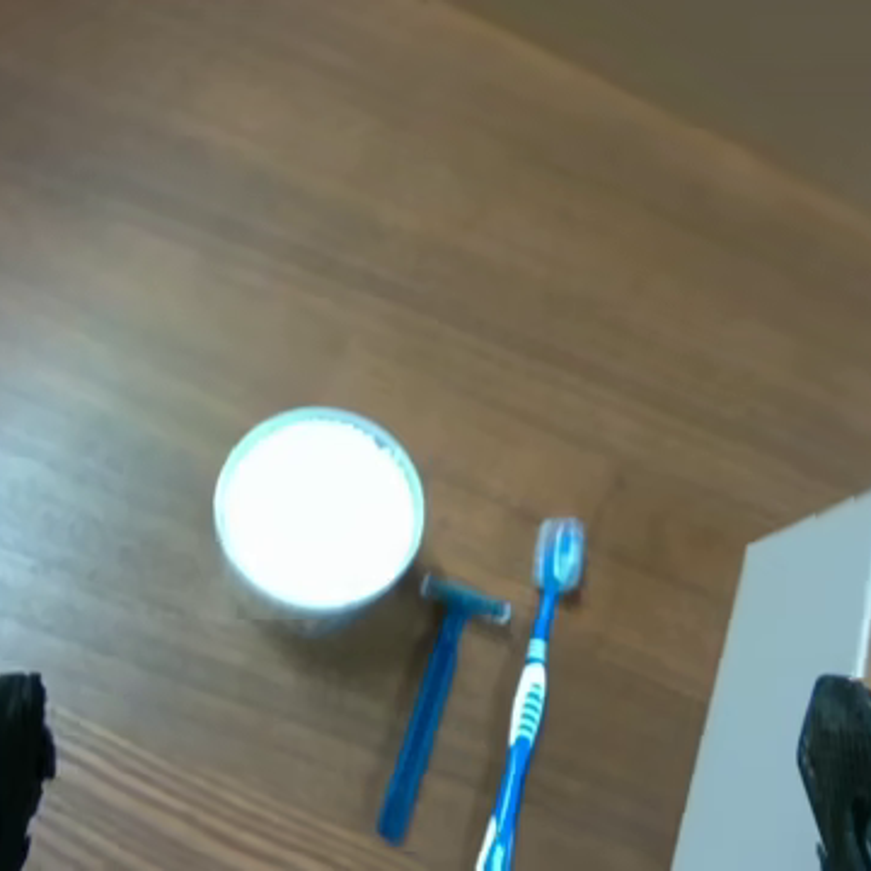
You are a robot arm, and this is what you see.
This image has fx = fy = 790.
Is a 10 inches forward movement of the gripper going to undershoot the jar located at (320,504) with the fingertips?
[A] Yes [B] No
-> B
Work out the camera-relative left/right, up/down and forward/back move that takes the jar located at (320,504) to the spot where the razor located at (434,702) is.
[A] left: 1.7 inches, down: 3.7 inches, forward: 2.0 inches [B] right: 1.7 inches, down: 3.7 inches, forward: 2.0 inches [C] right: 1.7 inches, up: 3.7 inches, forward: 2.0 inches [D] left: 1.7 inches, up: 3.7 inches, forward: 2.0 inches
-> B
